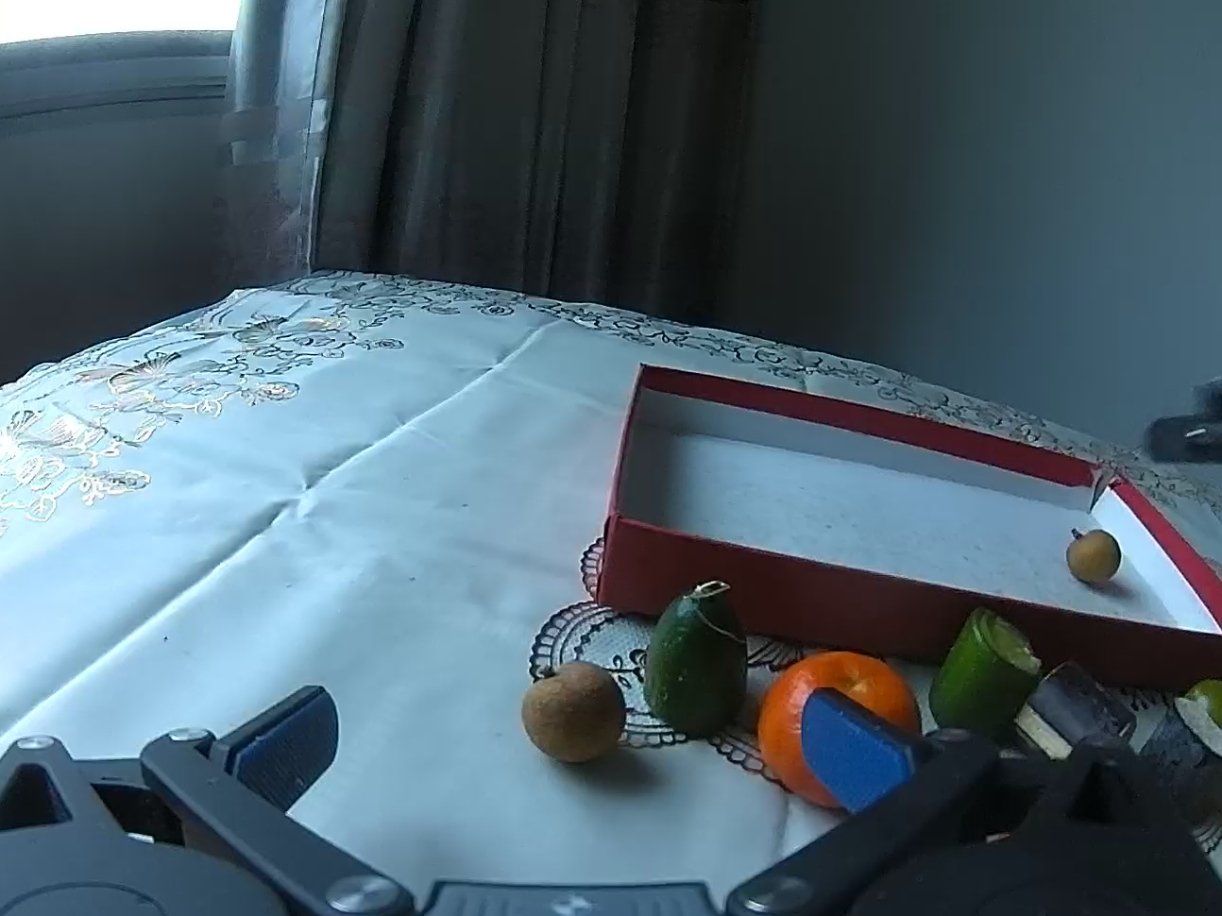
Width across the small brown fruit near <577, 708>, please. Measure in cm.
2.6 cm.
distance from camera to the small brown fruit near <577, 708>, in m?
0.173 m.
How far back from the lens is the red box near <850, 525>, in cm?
31.1 cm.
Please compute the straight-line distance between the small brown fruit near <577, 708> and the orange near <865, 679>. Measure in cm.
7.7 cm.
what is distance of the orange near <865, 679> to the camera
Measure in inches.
6.8 in.
